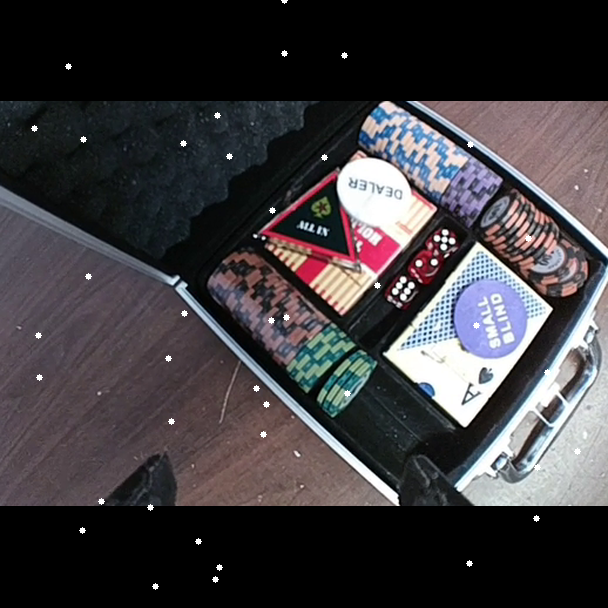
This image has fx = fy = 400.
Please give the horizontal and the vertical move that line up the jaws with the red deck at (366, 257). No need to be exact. 0.05 m to the right and 0.00 m up should do it.
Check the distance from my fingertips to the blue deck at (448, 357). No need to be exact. My estimate: 0.15 m.
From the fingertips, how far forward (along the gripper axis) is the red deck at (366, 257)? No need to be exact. 0.15 m along the approach axis.
